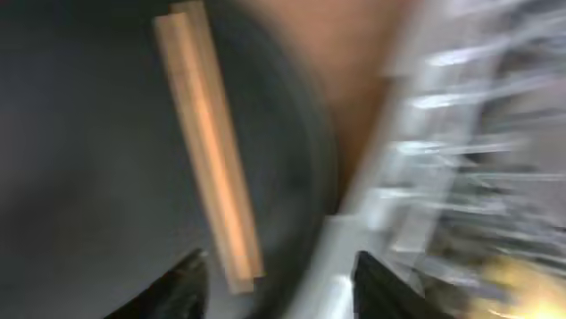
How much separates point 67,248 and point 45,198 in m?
0.042

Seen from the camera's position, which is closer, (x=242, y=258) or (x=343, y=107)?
(x=242, y=258)

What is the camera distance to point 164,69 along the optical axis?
24.4 centimetres

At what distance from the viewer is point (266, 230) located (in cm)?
26.2

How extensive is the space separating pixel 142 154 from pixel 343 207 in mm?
180

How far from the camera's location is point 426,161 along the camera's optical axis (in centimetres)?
20.2

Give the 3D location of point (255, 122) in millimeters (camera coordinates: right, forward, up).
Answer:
(-25, 264, 33)

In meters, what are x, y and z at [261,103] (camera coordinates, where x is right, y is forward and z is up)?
(-0.020, 0.265, 0.052)

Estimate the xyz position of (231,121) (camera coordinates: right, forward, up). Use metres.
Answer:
(-0.046, 0.257, 0.033)

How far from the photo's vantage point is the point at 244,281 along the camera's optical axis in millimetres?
255

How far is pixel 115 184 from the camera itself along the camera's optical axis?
23.1 cm

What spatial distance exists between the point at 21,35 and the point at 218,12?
5.98 inches

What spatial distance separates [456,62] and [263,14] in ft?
0.545

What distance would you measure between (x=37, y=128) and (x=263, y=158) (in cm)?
17.9

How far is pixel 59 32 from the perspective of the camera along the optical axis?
0.224 metres

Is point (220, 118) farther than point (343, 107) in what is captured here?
No

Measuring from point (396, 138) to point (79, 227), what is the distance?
263 mm

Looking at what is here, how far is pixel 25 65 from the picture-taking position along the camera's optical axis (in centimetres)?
21.7

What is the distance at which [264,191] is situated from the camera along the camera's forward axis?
0.263 m

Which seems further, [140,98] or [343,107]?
[343,107]

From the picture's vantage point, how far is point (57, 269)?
8.62 inches
